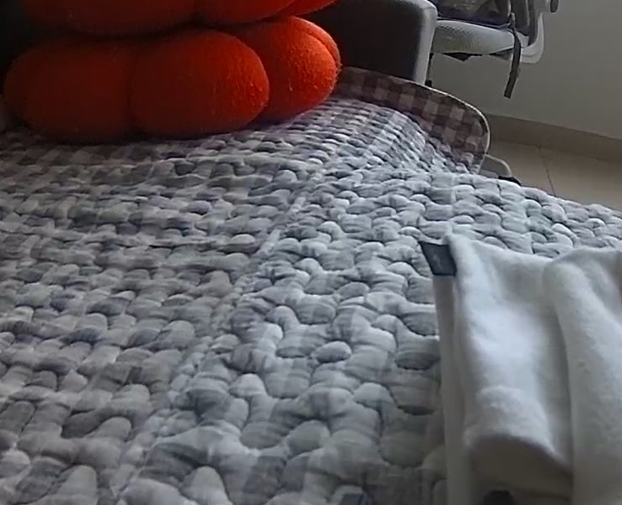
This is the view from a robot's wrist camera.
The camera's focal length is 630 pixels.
Operator: whats closer to the camera pixel (153, 262) or pixel (347, 471)
Robot: Pixel (347, 471)
Operator: From this vantage point, how far off is pixel (21, 168)?
Robot: 0.482 m
Operator: Out of pixel (177, 179) and pixel (342, 100), which is closer in?
Robot: Pixel (177, 179)
Operator: Which is nearest the camera out of pixel (326, 217) and pixel (416, 69)?
Robot: Pixel (326, 217)
Operator: What is the distance between pixel (153, 262) and pixel (342, 100), measured point to point?
Robot: 0.468 m
Operator: How much is the distance from pixel (21, 168) to pixel (177, 179)?
Robot: 0.154 m
